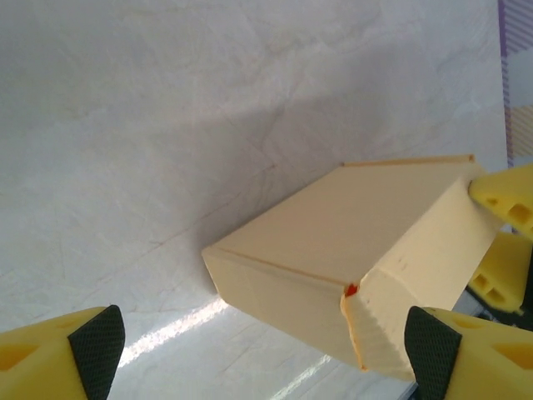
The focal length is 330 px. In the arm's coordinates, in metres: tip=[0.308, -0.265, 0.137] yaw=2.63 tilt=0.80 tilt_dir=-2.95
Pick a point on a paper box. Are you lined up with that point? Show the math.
Paper box: at (395, 229)
Going straight down, the gripper lands at: (137, 268)
Gap right in the image ≈ 0.081 m
Gap up in the image ≈ 0.024 m
Image right, in the arm's axes = (cos(yaw), sin(yaw)) = (cos(2.63), sin(2.63)) = (-0.872, 0.490)
Image up, in the arm's axes = (-sin(yaw), cos(yaw)) = (-0.490, -0.872)
Move = gap right × image right + gap up × image up = 0.081 × (-0.872, 0.490) + 0.024 × (-0.490, -0.872) = (-0.082, 0.019) m
New position = tip + move = (0.308, -0.265) + (-0.082, 0.019) = (0.226, -0.246) m
Length of the move = √((-0.082)² + 0.019²) = 0.084 m
Lined up (within 0.02 m)? 0.084 ≥ 0.02, so no
